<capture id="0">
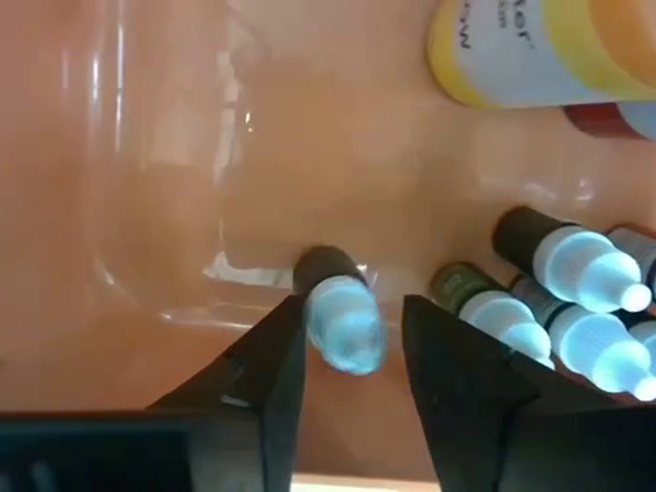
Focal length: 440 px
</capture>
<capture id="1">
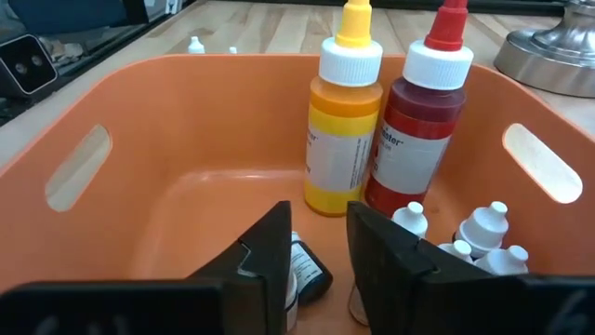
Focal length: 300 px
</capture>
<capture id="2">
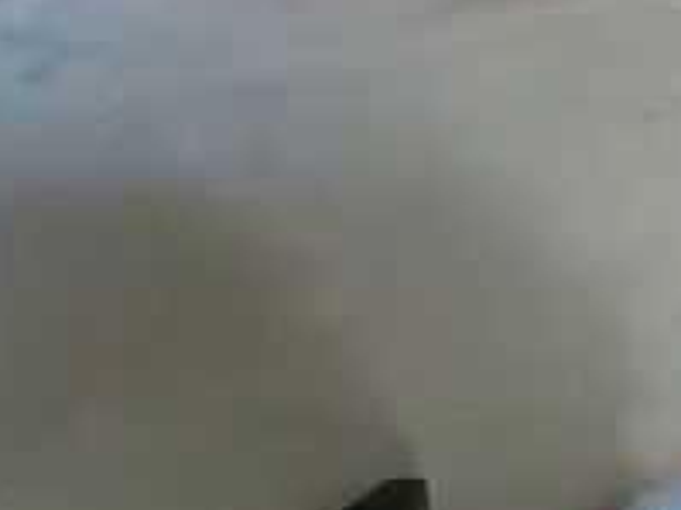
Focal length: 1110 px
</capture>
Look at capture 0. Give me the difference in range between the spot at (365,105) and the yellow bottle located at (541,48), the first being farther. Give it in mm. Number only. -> 52
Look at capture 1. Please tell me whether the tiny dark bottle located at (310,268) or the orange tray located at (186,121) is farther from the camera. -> orange tray
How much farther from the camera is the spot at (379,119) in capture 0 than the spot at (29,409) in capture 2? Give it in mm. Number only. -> 21
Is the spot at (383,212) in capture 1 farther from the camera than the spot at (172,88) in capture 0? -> Yes
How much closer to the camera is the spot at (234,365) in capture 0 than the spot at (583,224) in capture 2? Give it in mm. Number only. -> 43
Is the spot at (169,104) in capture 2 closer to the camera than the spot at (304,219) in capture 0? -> Yes
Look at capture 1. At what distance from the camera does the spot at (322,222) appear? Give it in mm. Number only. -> 176
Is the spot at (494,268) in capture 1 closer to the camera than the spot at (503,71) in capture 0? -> No
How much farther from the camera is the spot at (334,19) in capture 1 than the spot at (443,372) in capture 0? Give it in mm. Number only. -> 437
